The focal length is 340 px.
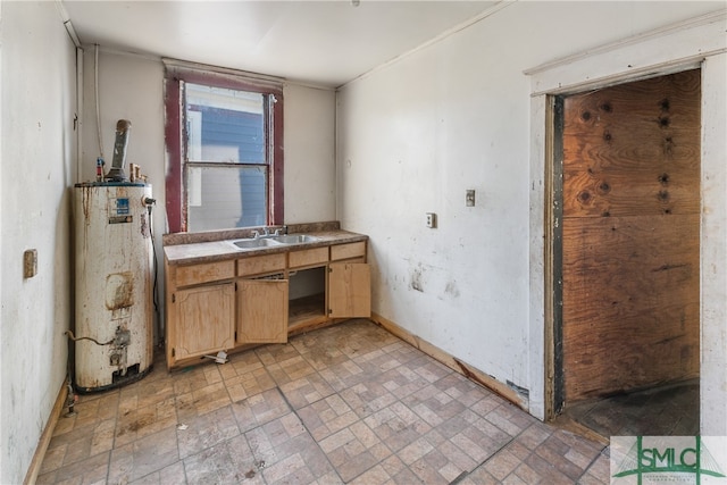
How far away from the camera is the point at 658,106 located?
7.03 ft

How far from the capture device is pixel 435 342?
9.05ft

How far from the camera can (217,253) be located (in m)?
2.64

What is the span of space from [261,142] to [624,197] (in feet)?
10.2

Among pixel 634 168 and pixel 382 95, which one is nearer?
pixel 634 168

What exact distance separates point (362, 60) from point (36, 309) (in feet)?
9.32

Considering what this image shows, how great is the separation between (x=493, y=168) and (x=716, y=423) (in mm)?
1568

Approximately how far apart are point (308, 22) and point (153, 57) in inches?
59.3

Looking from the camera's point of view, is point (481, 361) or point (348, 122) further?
point (348, 122)

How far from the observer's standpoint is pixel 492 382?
230 cm

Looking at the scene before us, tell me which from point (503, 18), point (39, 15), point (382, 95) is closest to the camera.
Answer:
point (39, 15)

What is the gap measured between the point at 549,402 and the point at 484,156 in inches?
61.3

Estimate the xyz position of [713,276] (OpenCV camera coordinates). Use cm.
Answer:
(139, 13, 135)

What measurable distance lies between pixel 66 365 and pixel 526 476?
2.85 metres

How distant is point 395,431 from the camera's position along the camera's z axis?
6.39 feet

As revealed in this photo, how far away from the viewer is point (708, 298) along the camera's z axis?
1.37m

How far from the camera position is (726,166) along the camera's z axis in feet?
4.27

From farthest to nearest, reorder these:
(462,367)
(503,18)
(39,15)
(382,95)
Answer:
1. (382,95)
2. (462,367)
3. (503,18)
4. (39,15)

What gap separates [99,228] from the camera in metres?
2.25

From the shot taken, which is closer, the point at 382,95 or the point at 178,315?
the point at 178,315

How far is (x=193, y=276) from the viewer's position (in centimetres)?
255

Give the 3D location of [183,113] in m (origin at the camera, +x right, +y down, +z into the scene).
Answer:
(-1.62, -1.16, 3.08)

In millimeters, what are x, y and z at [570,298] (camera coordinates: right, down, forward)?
(1250, 336, 2062)
